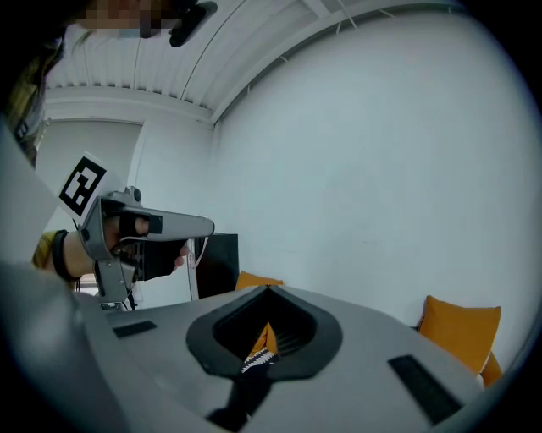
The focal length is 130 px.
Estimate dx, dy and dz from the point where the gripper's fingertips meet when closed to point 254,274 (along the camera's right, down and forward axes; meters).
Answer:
(-0.124, 0.387, 0.849)

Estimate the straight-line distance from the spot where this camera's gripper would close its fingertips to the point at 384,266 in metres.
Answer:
0.570

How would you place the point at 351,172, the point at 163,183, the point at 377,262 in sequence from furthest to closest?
the point at 163,183 → the point at 351,172 → the point at 377,262

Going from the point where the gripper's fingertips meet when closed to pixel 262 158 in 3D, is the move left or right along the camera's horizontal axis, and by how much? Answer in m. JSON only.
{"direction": "left", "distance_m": 0.057}

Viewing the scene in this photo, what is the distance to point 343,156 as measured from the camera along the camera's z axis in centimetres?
53.7

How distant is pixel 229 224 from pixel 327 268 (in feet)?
3.196

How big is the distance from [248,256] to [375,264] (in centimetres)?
85.7

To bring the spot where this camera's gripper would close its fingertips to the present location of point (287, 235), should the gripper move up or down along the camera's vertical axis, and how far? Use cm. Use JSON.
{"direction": "down", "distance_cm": 4.8}

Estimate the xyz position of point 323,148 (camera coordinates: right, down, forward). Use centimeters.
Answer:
(27.9, -37.8, 61.0)

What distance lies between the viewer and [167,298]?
3.573ft

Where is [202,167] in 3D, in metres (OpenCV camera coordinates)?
(-0.910, -0.678, 1.521)

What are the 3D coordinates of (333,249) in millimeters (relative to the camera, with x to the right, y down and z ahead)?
(294, 145, 564)

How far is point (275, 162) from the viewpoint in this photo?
0.843 meters

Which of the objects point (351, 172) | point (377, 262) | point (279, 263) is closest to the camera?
point (377, 262)

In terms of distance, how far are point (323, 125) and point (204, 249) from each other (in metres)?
1.169

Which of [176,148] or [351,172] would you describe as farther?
[176,148]

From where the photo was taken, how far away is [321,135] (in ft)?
2.012

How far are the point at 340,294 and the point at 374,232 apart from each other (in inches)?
12.98

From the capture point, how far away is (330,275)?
560mm

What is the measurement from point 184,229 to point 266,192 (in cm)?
80.2

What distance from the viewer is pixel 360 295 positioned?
0.452 meters

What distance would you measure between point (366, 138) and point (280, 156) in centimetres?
52.2

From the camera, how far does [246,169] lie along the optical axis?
1.066 metres

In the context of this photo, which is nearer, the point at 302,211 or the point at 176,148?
the point at 302,211

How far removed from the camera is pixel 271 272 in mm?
831

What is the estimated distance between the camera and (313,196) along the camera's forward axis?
2.119ft

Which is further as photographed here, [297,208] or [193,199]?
[193,199]
